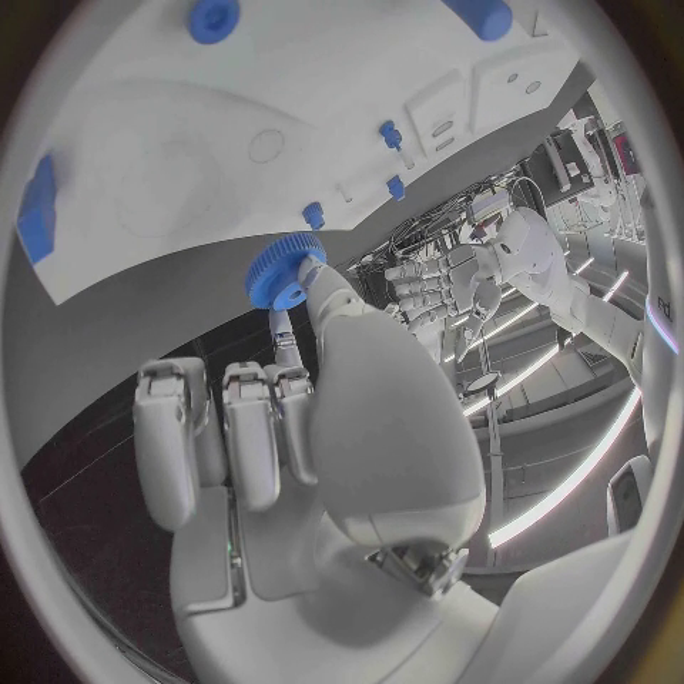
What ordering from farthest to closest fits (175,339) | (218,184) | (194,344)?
1. (194,344)
2. (175,339)
3. (218,184)

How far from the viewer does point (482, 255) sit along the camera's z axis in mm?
250

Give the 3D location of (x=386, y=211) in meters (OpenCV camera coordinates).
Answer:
(0.103, -0.212, 0.348)

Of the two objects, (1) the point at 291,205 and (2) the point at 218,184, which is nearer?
(2) the point at 218,184

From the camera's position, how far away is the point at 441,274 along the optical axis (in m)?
0.28

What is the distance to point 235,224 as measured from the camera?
14.2 cm

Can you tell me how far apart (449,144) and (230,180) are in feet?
0.83

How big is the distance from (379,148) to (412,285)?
18.9cm

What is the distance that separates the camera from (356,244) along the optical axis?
48.9 cm

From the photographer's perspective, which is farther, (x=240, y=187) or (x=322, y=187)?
(x=322, y=187)

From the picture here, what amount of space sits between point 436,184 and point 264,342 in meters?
0.78

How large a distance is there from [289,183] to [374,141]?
0.08m

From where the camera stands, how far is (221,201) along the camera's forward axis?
0.11 meters

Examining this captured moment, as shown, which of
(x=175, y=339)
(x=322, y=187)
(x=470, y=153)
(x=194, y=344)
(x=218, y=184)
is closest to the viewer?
(x=218, y=184)

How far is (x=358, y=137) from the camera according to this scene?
0.12 metres

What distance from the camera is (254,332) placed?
80.0 cm

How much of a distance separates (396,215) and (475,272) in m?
0.23

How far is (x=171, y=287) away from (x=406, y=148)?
27.8 centimetres

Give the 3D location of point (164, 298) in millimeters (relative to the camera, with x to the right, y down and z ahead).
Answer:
(-193, -40, 164)

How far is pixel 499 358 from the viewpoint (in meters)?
3.58

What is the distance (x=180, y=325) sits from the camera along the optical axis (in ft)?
0.84

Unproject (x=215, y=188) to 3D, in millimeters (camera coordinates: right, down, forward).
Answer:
(-77, -79, 95)

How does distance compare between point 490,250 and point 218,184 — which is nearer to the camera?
point 218,184
